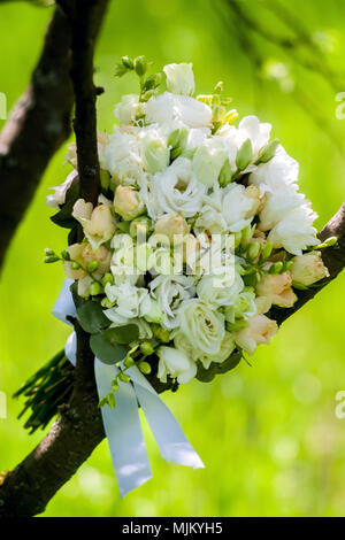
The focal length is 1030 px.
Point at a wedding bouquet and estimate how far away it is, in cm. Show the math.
Pixel: (184, 236)
Endpoints: (174, 387), (191, 67)
Size in pixels = sqrt((191 - 174)^2 + (387 - 67)^2) = 320 px
Real size: about 28.4 cm
Depth = focal length * real size / size in pixels = 1030 * 28.4 / 320 = 91.4 cm
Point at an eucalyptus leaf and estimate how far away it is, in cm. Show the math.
Pixel: (107, 349)
Endpoints: (90, 340), (123, 357)
Size in pixels = sqrt((123 - 90)^2 + (357 - 340)^2) = 37 px
Real size: about 3.4 cm
Depth = focal length * real size / size in pixels = 1030 * 3.4 / 37 = 94.6 cm
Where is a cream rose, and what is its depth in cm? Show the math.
Pixel: (201, 325)
Endpoints: (185, 301), (219, 351)
Size in pixels = sqrt((219 - 185)^2 + (351 - 301)^2) = 60 px
Real size: about 5.2 cm
Depth = focal length * real size / size in pixels = 1030 * 5.2 / 60 = 89.3 cm
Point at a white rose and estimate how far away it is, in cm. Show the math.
Pixel: (174, 191)
Endpoints: (145, 203), (197, 180)
Size in pixels = sqrt((197 - 145)^2 + (203 - 180)^2) = 57 px
Real size: about 4.9 cm
Depth = focal length * real size / size in pixels = 1030 * 4.9 / 57 = 88.5 cm
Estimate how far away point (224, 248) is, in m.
0.909
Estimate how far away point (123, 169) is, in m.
0.907
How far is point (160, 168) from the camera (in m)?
0.902
